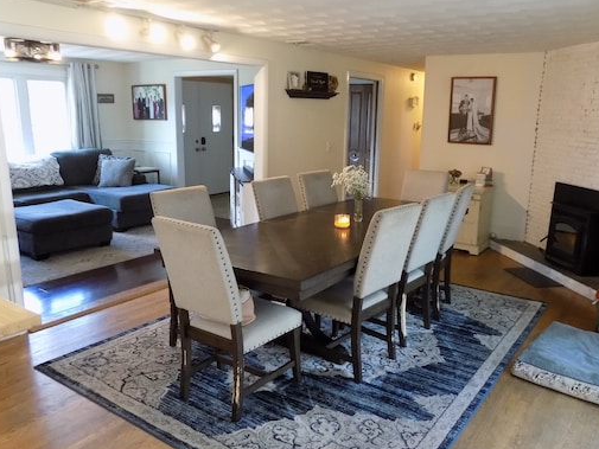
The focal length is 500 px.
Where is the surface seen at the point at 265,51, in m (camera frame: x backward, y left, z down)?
(-5.12, 0.34, -1.76)

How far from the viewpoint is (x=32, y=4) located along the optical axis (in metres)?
3.38

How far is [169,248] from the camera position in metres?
2.40

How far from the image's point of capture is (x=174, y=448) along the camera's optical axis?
2284 millimetres

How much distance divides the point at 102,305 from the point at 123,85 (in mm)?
5511

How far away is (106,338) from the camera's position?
3387 mm

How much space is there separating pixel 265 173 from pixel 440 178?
185 centimetres

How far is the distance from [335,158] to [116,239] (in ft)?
9.24

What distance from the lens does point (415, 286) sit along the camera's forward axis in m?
3.31

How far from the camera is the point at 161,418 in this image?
8.18 feet

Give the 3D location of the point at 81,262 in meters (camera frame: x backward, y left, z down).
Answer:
(-5.09, 2.17, 0.38)

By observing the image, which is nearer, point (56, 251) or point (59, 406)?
point (59, 406)

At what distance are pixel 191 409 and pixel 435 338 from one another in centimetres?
170

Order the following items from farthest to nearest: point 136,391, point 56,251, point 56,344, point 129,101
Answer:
point 129,101 > point 56,251 > point 56,344 > point 136,391

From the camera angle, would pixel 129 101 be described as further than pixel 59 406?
Yes

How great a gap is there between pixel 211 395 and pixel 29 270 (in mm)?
2993

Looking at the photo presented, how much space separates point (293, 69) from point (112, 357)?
3633 millimetres

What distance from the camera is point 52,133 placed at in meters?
7.76

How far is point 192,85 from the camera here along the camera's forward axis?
333 inches

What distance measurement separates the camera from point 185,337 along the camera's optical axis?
2.58m

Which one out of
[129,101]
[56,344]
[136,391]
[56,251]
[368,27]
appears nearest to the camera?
[136,391]

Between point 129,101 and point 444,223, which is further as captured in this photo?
point 129,101

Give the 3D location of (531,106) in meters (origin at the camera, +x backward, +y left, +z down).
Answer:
(-5.43, -2.57, -1.31)
